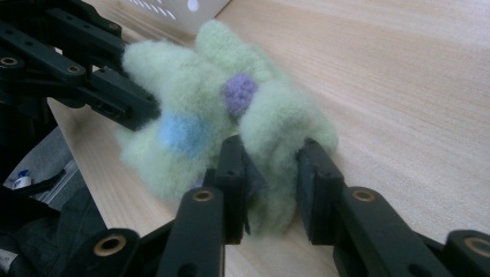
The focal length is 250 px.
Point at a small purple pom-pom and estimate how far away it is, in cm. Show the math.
Location: (240, 89)
Edges: (225, 88), (251, 100)
Size in pixels = √((251 − 225)² + (100 − 88)²) = 29 px
Actual size ≈ 1.1 cm
Distance = focal length × actual size / size in pixels = 250 × 1.1 / 29 = 9.5 cm
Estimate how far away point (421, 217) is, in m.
0.093
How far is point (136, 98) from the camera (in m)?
0.106
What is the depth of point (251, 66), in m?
0.108
